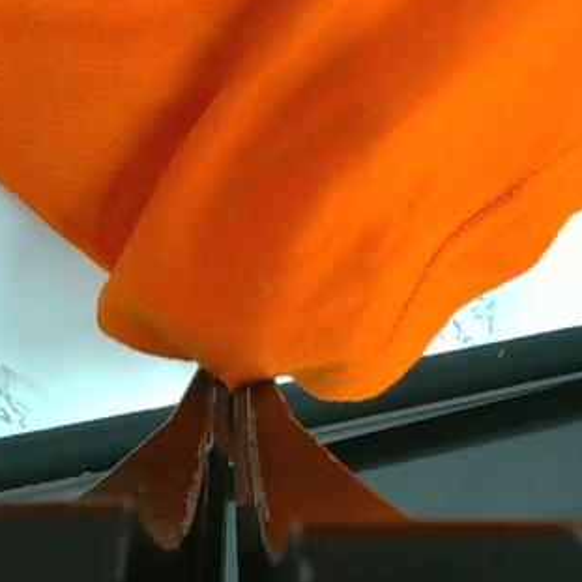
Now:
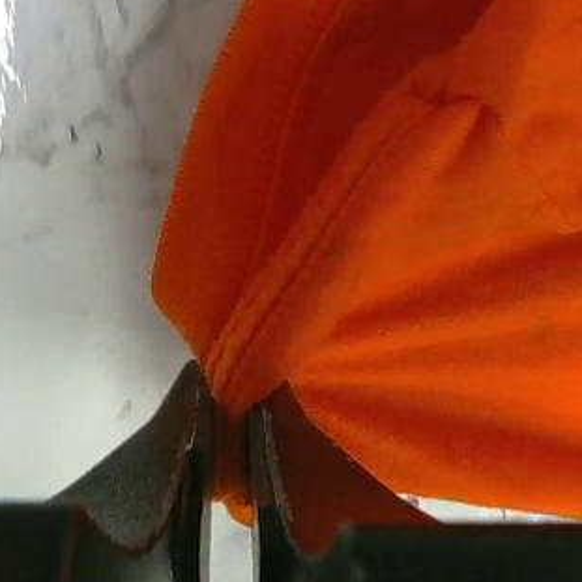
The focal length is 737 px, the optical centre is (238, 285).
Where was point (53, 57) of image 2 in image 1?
out of view
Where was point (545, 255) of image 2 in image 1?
out of view
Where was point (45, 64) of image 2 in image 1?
out of view
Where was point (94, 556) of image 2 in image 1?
on the gripper
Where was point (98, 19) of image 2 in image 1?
out of view
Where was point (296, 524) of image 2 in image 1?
on the gripper
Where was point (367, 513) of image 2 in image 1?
on the gripper
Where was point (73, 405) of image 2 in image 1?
out of view
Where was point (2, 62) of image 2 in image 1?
out of view
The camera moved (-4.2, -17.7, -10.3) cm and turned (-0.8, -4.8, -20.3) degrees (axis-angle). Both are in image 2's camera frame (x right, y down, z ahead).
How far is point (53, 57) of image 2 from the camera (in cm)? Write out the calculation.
Match in image 1: out of view, so can't triangulate
Depth ~ 12.4 cm
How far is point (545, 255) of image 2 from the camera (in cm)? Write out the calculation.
Match in image 1: out of view, so can't triangulate
Depth ~ 14.0 cm
